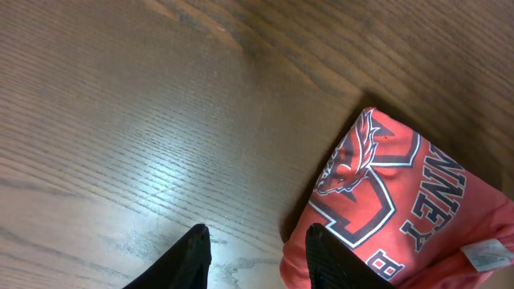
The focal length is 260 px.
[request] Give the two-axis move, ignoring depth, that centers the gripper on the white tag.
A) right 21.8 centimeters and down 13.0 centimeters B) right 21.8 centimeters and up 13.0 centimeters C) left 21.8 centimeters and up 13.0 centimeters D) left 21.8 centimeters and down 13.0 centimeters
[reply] A
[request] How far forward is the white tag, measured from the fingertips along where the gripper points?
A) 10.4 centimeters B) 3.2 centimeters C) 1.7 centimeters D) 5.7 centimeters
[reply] A
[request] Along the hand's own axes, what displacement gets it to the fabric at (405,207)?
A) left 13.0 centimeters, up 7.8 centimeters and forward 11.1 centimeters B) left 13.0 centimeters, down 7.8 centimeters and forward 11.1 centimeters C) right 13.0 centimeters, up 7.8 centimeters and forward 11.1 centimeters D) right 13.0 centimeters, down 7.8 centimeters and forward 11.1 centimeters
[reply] D
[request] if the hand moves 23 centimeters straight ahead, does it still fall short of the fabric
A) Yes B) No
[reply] B
